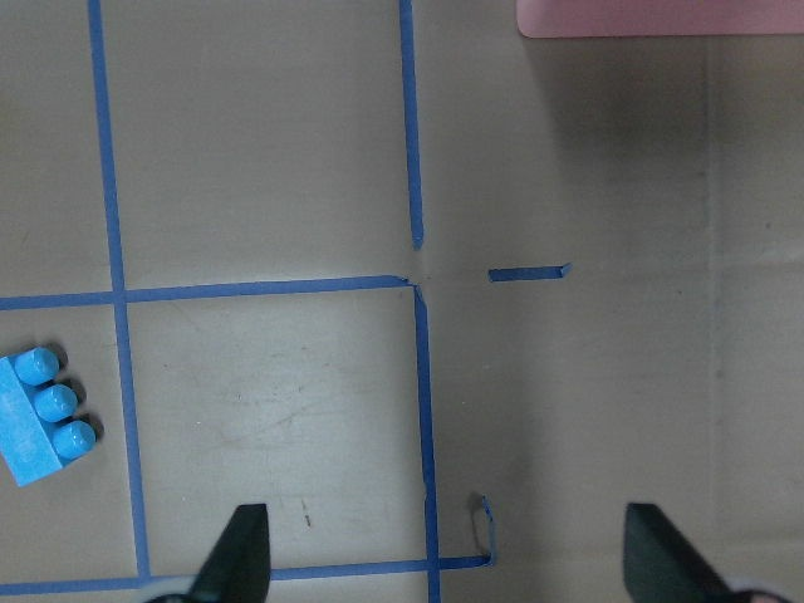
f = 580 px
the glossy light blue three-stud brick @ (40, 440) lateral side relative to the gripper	Left.
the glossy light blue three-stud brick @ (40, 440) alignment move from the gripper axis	Left by 12 in, then down by 3 in.
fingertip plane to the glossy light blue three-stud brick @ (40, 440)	11 in.
